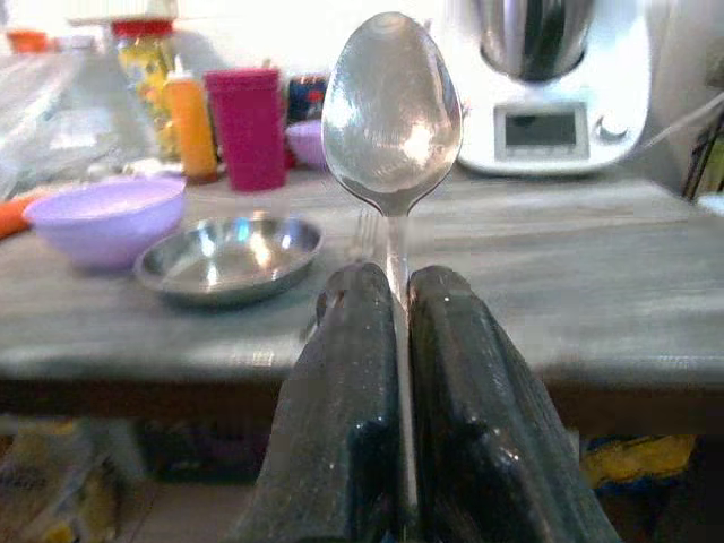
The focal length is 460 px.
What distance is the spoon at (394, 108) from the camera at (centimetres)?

It's 12.4 cm away.

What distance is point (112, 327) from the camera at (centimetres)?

It's 33.7 cm away.

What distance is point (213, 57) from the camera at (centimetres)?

It's 86.3 cm away.

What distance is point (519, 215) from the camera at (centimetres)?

It's 49.6 cm away.

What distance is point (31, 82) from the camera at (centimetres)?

It's 69.4 cm away.

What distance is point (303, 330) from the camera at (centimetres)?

It's 31.5 cm away.

